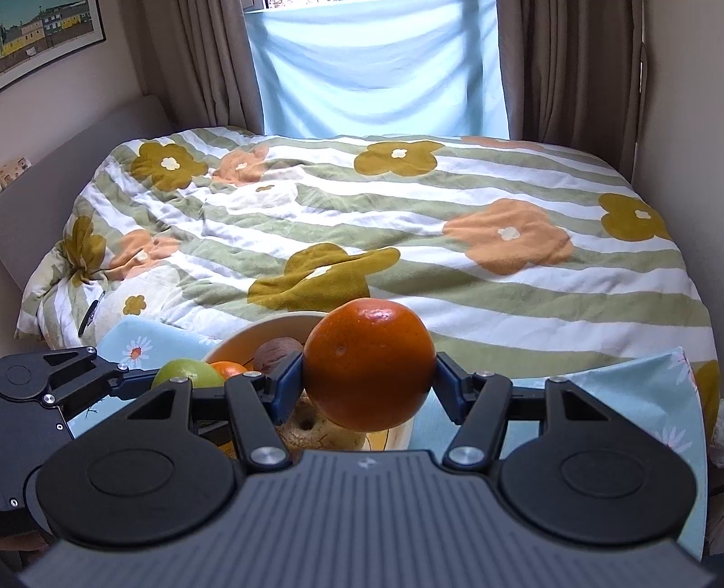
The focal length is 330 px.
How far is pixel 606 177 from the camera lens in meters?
0.838

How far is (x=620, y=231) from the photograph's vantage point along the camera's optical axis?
2.072 feet

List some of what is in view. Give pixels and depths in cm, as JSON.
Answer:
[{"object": "flowered striped quilt", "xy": [408, 216], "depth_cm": 78.7}, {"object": "blue sheet", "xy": [379, 64], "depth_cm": 122.2}]

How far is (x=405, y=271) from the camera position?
0.617 m

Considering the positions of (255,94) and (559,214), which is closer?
(559,214)

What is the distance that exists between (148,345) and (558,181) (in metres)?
1.013

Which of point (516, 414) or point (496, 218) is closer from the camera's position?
point (516, 414)

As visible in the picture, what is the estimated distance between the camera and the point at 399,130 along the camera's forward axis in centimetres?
139.2

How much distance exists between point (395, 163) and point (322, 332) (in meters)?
0.919

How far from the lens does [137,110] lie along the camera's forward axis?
3.899 ft

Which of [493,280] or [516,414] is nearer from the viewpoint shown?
[516,414]

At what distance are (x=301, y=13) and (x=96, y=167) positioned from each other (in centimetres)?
109.2

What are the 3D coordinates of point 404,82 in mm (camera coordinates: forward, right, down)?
(1253, 166, -828)

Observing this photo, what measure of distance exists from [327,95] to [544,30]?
975mm

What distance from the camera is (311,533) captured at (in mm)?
38

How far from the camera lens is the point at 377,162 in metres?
0.988

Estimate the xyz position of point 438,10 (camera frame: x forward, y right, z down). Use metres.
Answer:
(1.003, 0.290, -1.062)

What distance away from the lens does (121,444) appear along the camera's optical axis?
0.049m
